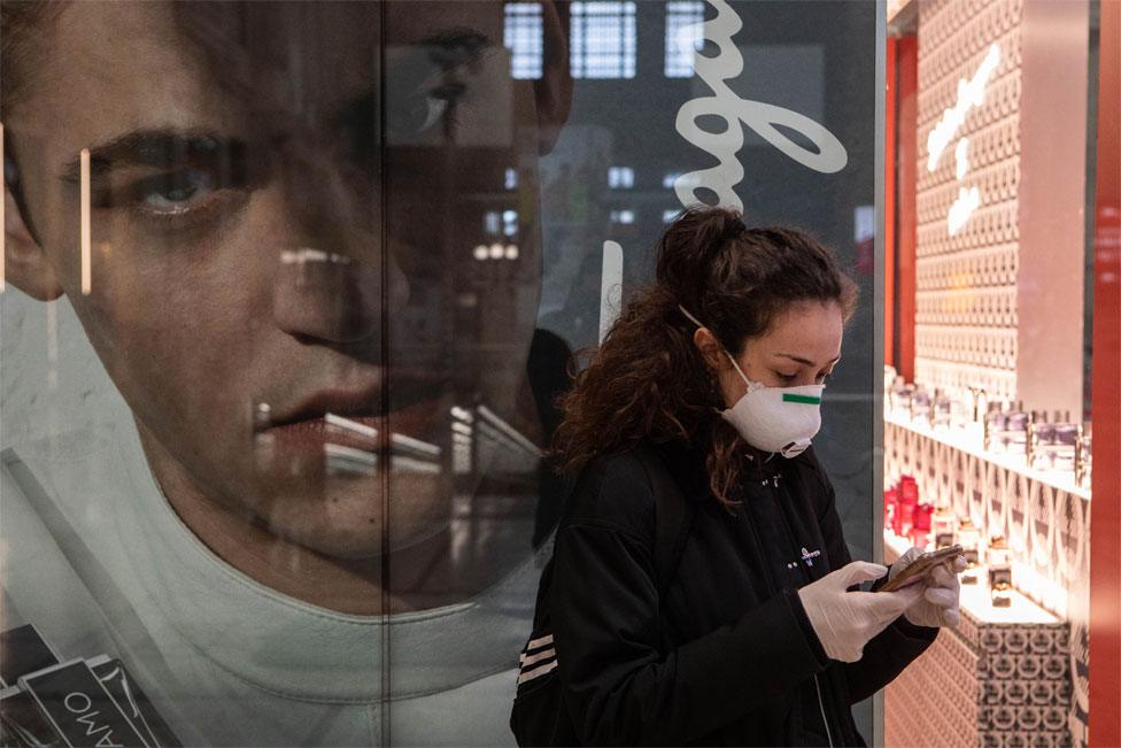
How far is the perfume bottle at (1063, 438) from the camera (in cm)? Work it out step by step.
Edge pixels: (1066, 413), (1064, 467)
Actual span ~ 16.1 cm
Span in the image = sqrt((1066 - 1064)**2 + (467 - 413)**2) = 54 px
Focal length ~ 1170 px
Distance from the camera = focal length * actual span / span in the image = 1170 * 16.1 / 54 = 348.8 cm
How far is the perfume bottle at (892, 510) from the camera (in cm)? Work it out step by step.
Edge pixels: (892, 486), (895, 534)
Actual span ~ 19.3 cm
Span in the image = sqrt((895 - 892)**2 + (534 - 486)**2) = 48 px
Distance from the camera = focal length * actual span / span in the image = 1170 * 19.3 / 48 = 470.4 cm
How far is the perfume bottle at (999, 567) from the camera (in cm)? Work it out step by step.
Edge pixels: (997, 535), (1000, 608)
Actual span ~ 21.8 cm
Span in the image = sqrt((1000 - 997)**2 + (608 - 535)**2) = 73 px
Distance from the camera = focal length * actual span / span in the image = 1170 * 21.8 / 73 = 349.4 cm
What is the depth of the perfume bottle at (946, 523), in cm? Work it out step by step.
Edge pixels: (944, 505), (944, 547)
Actual span ~ 14.8 cm
Span in the image = 547 - 505 = 42 px
Distance from the camera = focal length * actual span / span in the image = 1170 * 14.8 / 42 = 412.3 cm
